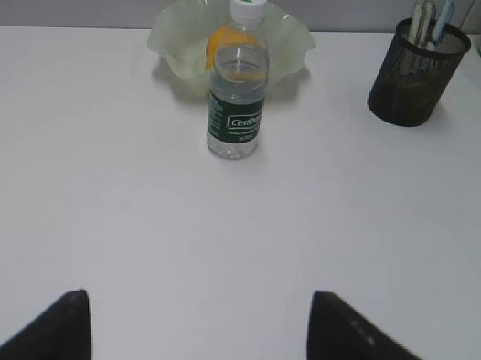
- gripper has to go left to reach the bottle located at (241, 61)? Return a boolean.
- false
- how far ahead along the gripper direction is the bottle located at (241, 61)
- ~35.0 cm
